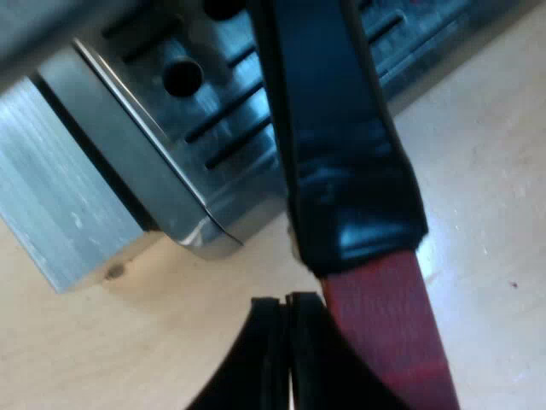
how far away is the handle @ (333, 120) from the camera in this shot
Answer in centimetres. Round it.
Maybe 11 cm.
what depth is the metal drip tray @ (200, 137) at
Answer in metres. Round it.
Roughly 0.24 m from the viewpoint.
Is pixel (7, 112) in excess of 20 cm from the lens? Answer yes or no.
yes
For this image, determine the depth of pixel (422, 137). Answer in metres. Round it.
I'd estimate 0.30 m.
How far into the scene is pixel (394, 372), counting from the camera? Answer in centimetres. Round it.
The camera is 10 cm from pixel (394, 372).
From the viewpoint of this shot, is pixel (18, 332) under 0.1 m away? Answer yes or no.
no
